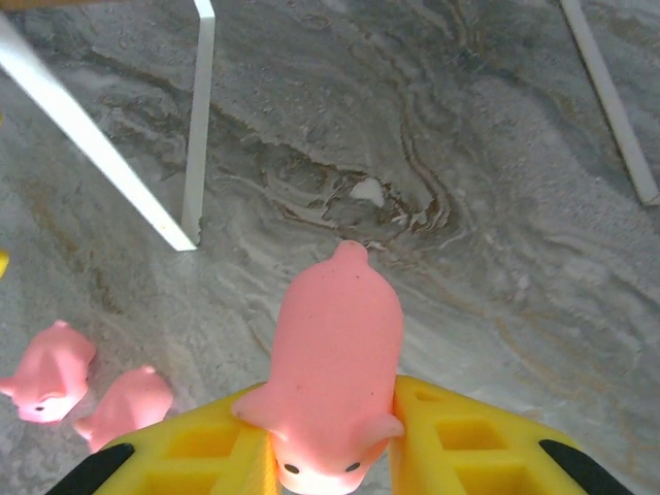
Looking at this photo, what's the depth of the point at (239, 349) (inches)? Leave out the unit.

8.6

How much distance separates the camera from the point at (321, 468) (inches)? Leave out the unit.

2.8

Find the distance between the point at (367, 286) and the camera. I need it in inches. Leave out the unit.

3.3

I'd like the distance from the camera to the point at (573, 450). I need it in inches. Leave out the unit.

2.4

